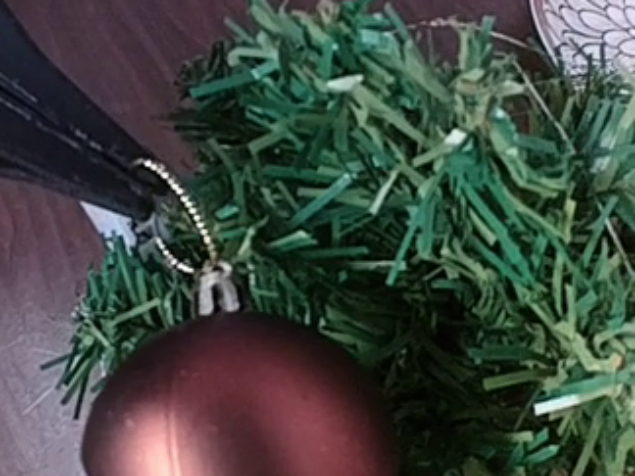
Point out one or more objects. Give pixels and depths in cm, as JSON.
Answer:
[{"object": "ball", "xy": [240, 461], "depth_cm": 7.8}]

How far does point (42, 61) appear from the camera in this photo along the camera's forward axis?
109mm

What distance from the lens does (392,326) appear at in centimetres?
13.1

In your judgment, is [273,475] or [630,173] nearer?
[273,475]

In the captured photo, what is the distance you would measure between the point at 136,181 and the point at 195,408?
0.053 meters

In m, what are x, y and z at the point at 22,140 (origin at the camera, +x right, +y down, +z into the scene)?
(-0.052, -0.017, 0.109)

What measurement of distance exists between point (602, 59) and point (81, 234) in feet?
1.171

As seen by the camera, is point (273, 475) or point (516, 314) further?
point (516, 314)

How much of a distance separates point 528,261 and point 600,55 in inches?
14.31

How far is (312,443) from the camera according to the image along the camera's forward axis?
81 mm

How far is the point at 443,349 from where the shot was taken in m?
0.126

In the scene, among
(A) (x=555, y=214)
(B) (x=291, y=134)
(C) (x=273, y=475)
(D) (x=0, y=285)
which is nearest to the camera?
(C) (x=273, y=475)

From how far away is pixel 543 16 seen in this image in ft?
1.309

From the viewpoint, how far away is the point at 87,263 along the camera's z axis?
0.394m

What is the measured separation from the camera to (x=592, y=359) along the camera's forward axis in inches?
3.80

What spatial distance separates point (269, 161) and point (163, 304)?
0.056 meters

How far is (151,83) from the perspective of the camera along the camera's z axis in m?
0.435

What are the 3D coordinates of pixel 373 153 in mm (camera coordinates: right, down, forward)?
(10, -14, 114)
